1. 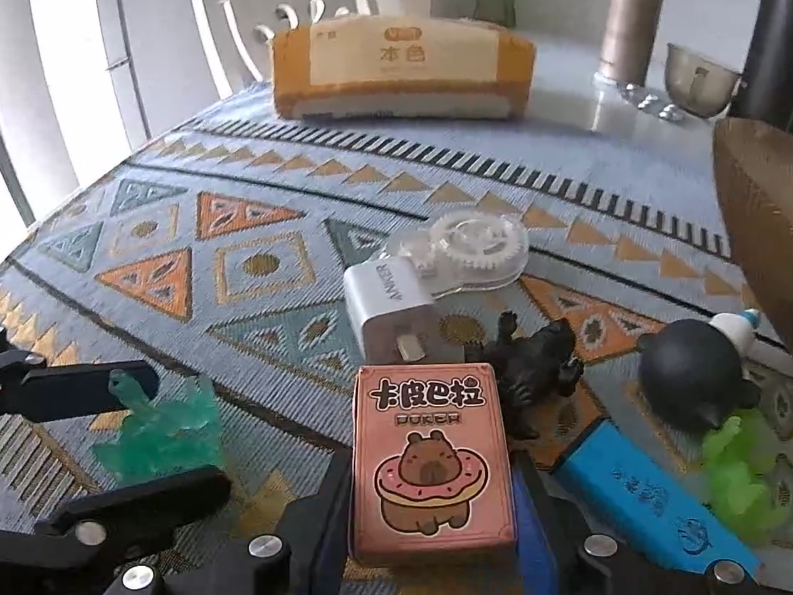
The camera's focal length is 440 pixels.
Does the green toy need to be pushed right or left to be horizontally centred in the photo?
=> Right.
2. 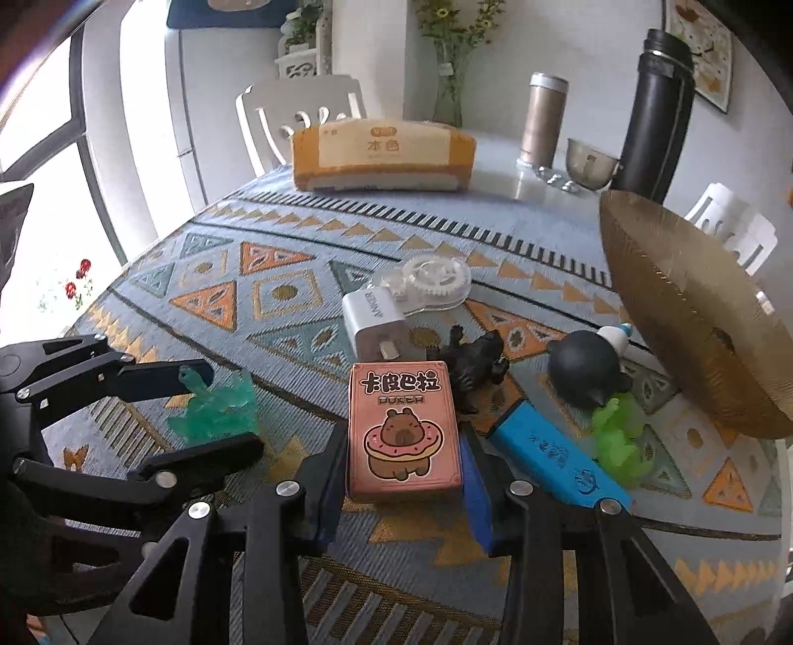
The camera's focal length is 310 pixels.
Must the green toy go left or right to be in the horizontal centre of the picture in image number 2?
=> Right.
